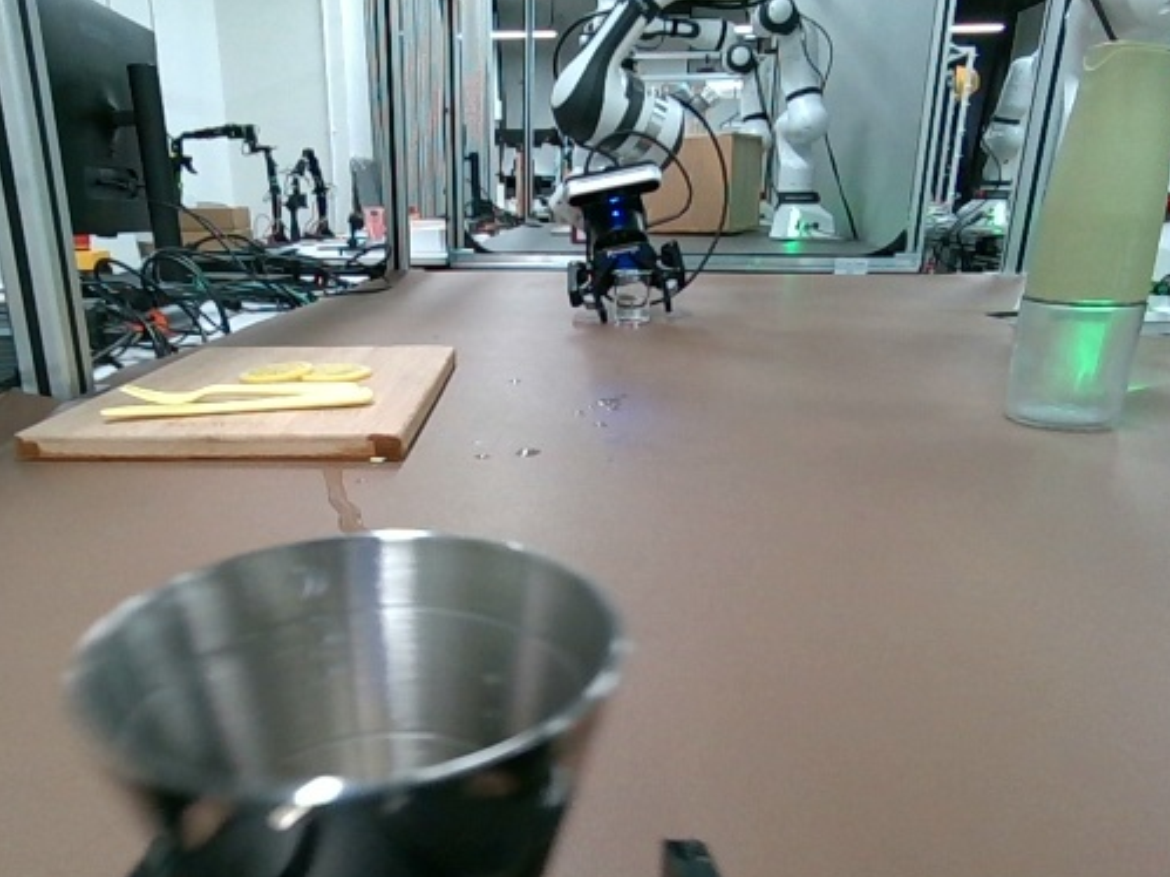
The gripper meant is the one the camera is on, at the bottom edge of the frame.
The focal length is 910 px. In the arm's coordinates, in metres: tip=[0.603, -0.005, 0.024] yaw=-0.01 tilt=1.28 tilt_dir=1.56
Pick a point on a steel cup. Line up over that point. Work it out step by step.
Steel cup: pixel (348, 725)
Where the gripper would land: (434, 867)
Error right in the picture: about -0.015 m
Error up in the picture: about 0.008 m
Picture right, in the arm's axes = (cos(yaw), sin(yaw)) = (cos(-0.01), sin(-0.01)) = (1.000, -0.010)
Picture up, in the arm's axes = (-sin(yaw), cos(yaw)) = (0.010, 1.000)
Move = error right * picture right + error up * picture up = -0.015 * (1.000, -0.010) + 0.008 * (0.010, 1.000) = (-0.015, 0.008) m
New position = tip + move = (0.603, -0.005) + (-0.015, 0.008) = (0.588, 0.003) m
Distance to move = sqrt((-0.015)^2 + 0.008^2) = 0.017 m
Already lined up (within 0.02 m)? 0.017 < 0.02, so yes
